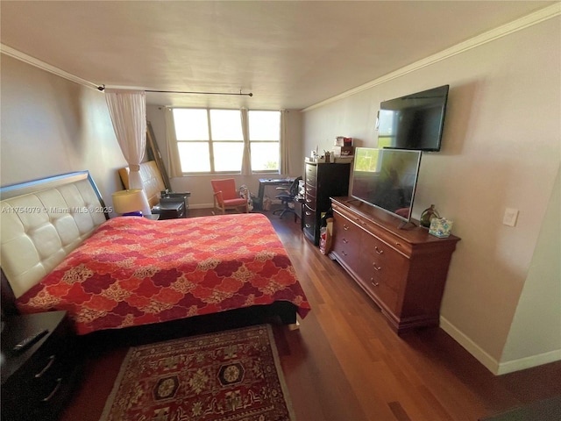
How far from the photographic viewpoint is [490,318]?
1.72 m

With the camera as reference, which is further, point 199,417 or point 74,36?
point 74,36

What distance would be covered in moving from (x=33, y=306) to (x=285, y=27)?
8.13ft

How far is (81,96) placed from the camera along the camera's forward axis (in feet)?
9.13

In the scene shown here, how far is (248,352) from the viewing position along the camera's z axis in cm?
183

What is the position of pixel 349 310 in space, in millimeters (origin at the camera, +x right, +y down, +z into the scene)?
(690, 1007, 2332)

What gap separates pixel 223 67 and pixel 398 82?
186 centimetres

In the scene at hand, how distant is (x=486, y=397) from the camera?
1521mm

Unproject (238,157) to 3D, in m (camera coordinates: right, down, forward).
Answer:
(-1.05, -1.33, 5.84)

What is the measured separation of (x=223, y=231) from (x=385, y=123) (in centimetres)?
216

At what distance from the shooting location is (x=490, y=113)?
1.65 metres

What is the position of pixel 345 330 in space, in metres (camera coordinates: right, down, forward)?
(0.59, 1.07, 2.09)

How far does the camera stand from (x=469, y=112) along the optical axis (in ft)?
5.88

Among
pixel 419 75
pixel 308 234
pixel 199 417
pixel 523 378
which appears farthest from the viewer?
pixel 308 234

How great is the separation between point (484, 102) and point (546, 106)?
37 centimetres

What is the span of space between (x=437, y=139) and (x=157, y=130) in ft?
17.7

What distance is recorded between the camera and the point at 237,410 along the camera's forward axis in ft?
4.73

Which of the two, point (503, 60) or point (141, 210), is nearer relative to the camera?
point (503, 60)

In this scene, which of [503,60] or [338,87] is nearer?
[503,60]

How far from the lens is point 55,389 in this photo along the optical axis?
1.36 m

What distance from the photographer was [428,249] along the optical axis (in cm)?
188

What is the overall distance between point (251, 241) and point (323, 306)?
1001 millimetres

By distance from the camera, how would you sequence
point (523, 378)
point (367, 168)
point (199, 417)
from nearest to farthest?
point (199, 417), point (523, 378), point (367, 168)
